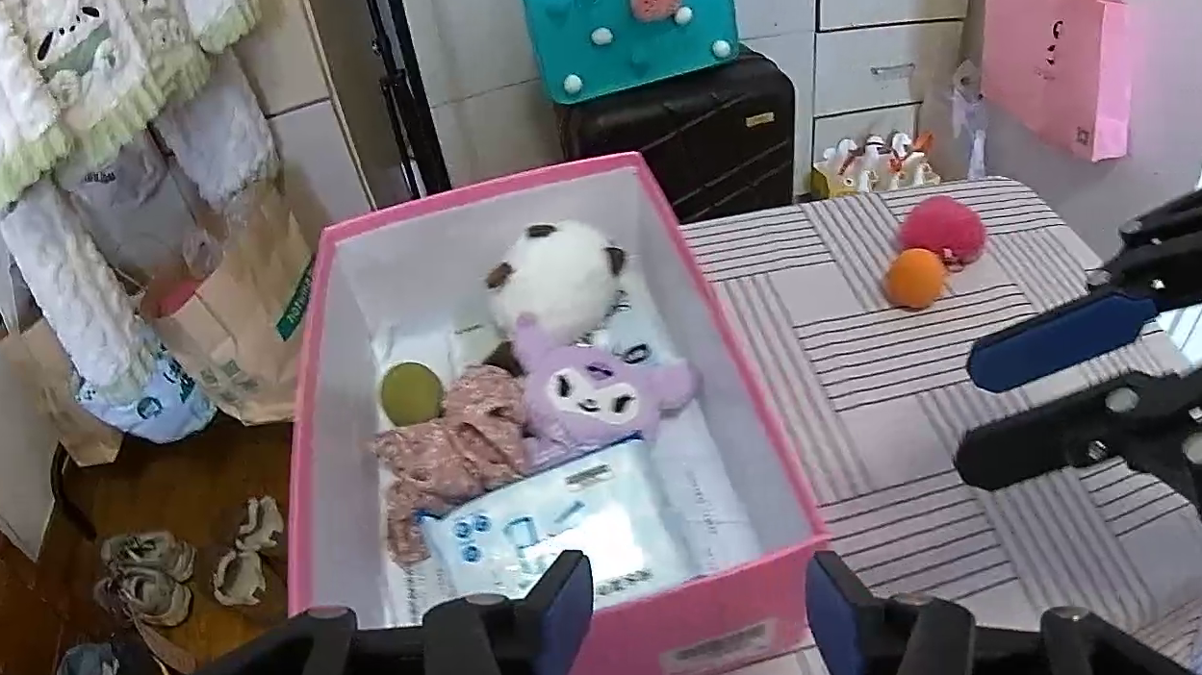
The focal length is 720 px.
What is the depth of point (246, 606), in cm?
101.0
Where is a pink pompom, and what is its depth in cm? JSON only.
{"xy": [944, 228], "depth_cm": 50.0}
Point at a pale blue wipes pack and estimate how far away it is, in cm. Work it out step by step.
Pixel: (574, 529)
Edge pixels: (446, 588), (663, 507)
Span in pixels = √((663 - 446)² + (588 - 507)²) = 232 px
True span ≈ 11.6 cm
Depth = focal length × true span / span in pixels = 720 × 11.6 / 232 = 36.0 cm
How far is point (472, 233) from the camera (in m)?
0.432
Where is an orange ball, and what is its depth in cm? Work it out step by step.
Pixel: (917, 279)
Edge pixels: (910, 310), (920, 249)
Span in pixels = √((920 - 910)² + (310 - 249)²) = 62 px
True span ≈ 4.3 cm
Depth = focal length × true span / span in pixels = 720 × 4.3 / 62 = 49.9 cm
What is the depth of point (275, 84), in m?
1.027
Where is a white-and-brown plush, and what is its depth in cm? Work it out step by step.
Pixel: (549, 269)
Edge pixels: (488, 273), (623, 287)
Span in pixels = √((623 - 488)² + (287 - 273)²) = 136 px
True span ≈ 8.1 cm
Depth = focal length × true span / span in pixels = 720 × 8.1 / 136 = 42.9 cm
